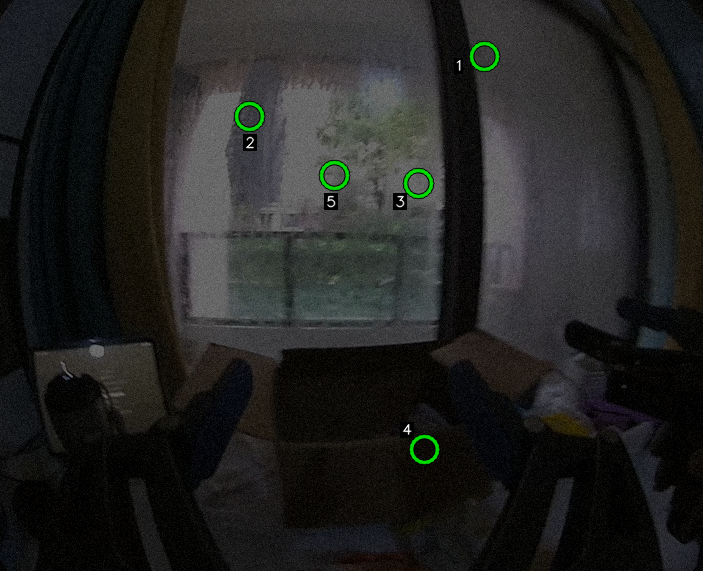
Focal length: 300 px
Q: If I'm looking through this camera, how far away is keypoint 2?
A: 48.2 centimetres
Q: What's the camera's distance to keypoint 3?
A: 56.4 centimetres
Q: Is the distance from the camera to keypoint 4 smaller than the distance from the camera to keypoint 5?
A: Yes
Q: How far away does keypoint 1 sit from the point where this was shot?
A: 49.6 centimetres
